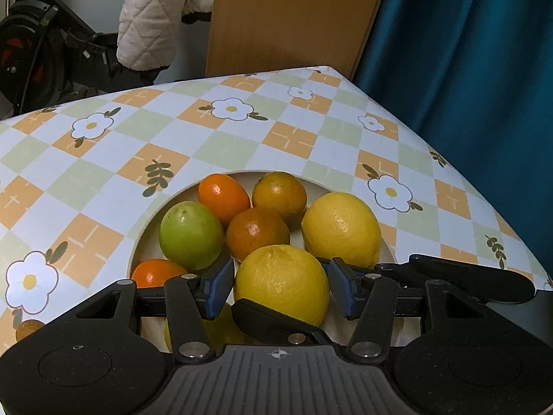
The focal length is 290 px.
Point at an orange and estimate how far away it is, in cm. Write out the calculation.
Position in the image: (255, 229)
Edges: (226, 241), (283, 221)
Span in pixels = √((283 - 226)² + (241 - 221)²) = 60 px
Real span ≈ 4.1 cm
Depth = focal length · real span / span in pixels = 290 · 4.1 / 60 = 19.8 cm
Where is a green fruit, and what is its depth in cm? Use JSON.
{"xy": [190, 232], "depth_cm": 17.6}
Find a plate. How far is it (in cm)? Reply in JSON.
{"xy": [337, 327], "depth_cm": 18.9}
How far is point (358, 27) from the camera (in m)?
0.495
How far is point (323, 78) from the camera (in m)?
0.489
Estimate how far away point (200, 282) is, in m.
0.107
